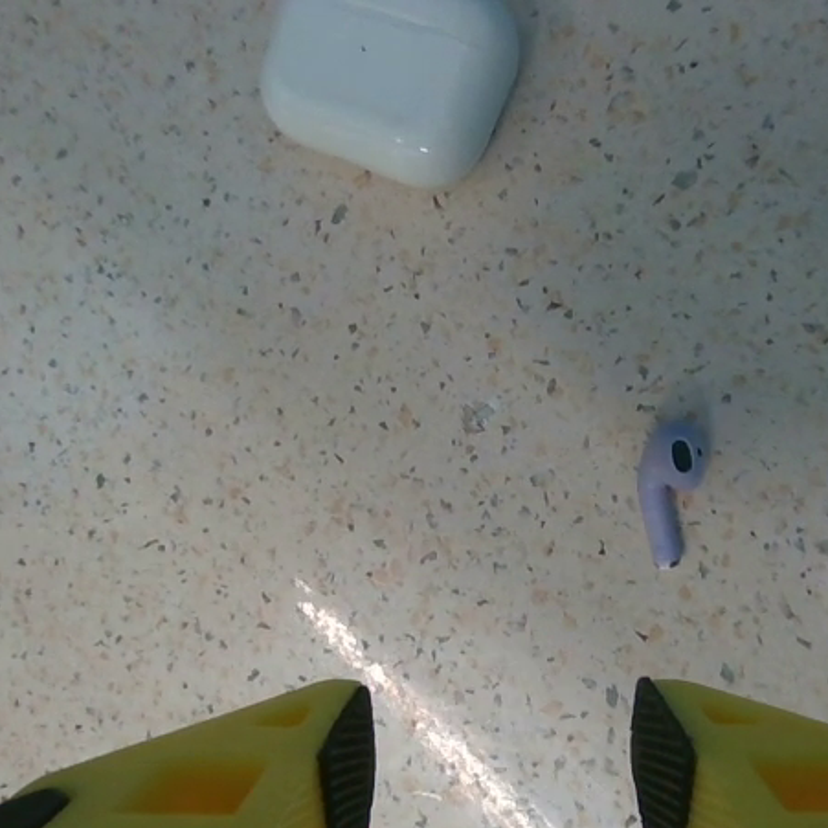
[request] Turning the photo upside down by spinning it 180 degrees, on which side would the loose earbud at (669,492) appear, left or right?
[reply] left
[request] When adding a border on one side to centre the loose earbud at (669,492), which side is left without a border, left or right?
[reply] left
